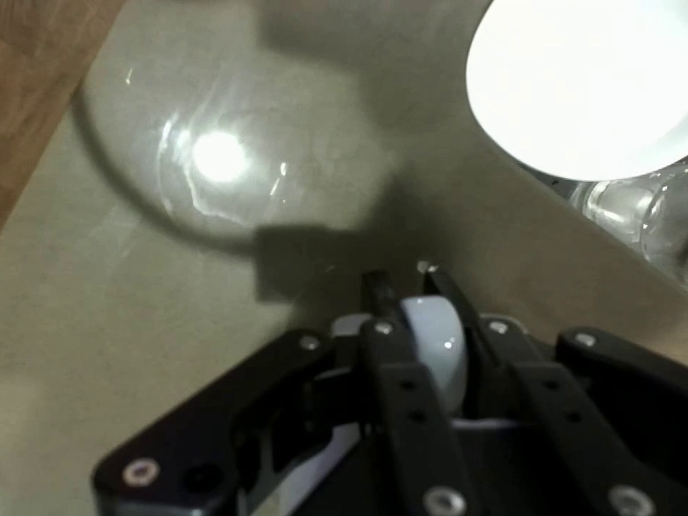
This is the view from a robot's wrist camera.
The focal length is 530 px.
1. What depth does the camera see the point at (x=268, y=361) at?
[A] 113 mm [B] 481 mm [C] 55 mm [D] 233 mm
[A] 113 mm
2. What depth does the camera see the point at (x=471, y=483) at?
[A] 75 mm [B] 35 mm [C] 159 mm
[A] 75 mm
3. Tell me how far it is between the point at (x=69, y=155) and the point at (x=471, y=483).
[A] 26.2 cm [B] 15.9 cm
[B] 15.9 cm
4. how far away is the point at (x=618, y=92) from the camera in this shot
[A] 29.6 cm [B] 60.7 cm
[A] 29.6 cm
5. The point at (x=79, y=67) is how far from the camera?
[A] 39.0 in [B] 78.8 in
[A] 39.0 in
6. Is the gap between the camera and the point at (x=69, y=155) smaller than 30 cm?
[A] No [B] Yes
[B] Yes
